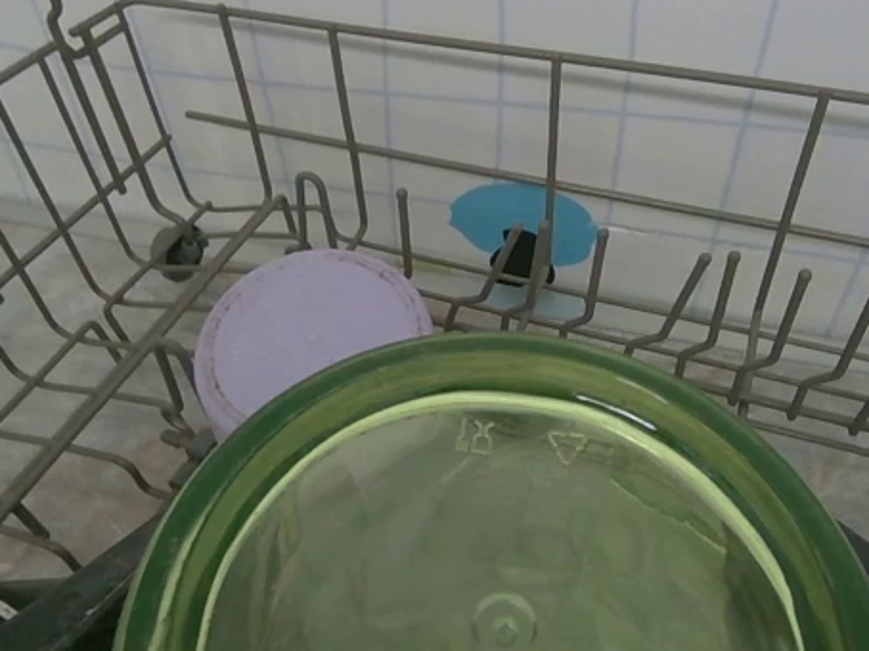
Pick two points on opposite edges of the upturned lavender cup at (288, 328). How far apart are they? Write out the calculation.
Real span ≈ 5.8 cm
Opposite edges: (195, 376), (398, 272)
Span in the image = sqrt((398 - 195)^2 + (376 - 272)^2) = 228 px
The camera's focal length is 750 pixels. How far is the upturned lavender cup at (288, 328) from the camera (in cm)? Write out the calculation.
Distance = focal length * real span / span in the image = 750 * 5.8 / 228 = 19.1 cm
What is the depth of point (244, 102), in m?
0.437
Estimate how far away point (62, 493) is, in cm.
35.4
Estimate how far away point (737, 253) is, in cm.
41.2
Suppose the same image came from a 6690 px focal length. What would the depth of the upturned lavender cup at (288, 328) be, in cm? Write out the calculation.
Distance = focal length * real span / span in the image = 6690 * 5.8 / 228 = 170.2 cm
